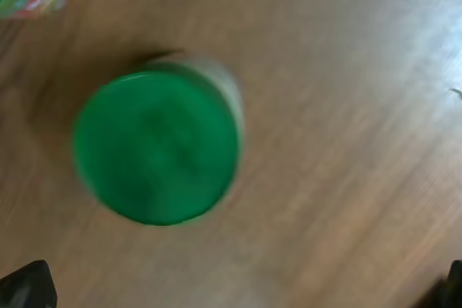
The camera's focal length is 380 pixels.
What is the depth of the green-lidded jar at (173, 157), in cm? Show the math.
Actual size ≈ 6.2 cm
Edge pixels: (129, 75), (203, 213)
Size in pixels = √((203 - 129)² + (213 - 75)²) = 157 px
Distance from the camera = focal length × actual size / size in pixels = 380 × 6.2 / 157 = 15.0 cm
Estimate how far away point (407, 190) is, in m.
0.249
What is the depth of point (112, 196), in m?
0.155
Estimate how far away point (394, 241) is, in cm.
26.2
